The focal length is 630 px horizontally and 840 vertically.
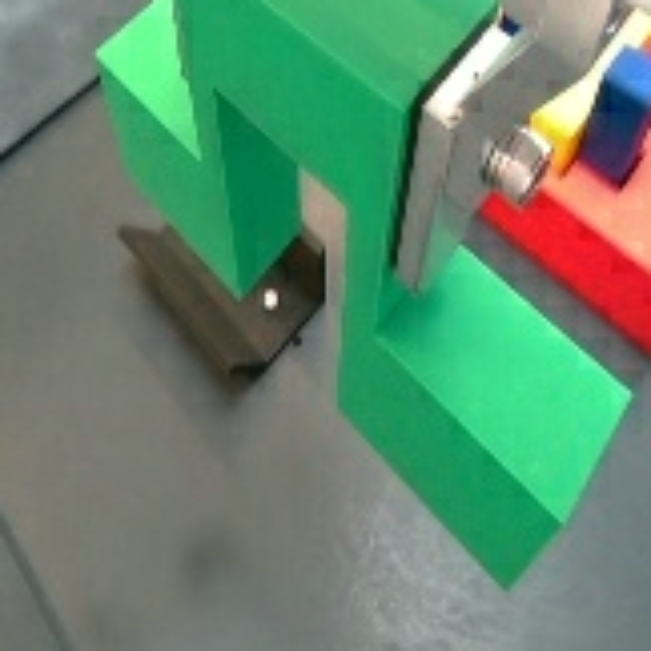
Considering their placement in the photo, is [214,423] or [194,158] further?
[214,423]

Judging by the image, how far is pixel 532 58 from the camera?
0.307 ft

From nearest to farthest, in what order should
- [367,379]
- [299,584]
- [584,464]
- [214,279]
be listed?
[584,464], [367,379], [299,584], [214,279]

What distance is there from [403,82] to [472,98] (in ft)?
0.039

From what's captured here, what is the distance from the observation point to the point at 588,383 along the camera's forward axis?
0.484 feet

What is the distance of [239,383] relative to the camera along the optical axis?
423 mm

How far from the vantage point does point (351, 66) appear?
0.108 metres

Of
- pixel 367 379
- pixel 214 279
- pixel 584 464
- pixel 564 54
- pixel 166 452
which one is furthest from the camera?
pixel 214 279

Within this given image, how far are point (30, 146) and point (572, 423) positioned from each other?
1.632 feet

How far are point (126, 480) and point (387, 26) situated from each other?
0.335m

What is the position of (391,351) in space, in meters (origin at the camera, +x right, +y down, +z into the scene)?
(0.015, 0.004, 0.149)

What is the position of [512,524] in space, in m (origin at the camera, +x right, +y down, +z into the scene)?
(0.043, 0.034, 0.150)

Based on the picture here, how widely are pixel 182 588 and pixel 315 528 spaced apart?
3.25 inches

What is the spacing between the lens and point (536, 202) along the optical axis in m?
0.430

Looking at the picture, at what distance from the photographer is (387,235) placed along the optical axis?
4.98 inches

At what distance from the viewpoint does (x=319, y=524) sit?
38.5 centimetres

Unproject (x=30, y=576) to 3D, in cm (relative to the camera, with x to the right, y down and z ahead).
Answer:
(-17.9, 11.4, 37.2)

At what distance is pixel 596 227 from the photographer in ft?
1.328

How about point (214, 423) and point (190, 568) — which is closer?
point (190, 568)

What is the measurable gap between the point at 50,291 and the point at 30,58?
0.171m

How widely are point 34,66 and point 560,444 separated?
51.3 centimetres

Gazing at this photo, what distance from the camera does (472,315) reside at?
15.4cm

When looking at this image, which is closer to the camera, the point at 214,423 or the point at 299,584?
the point at 299,584
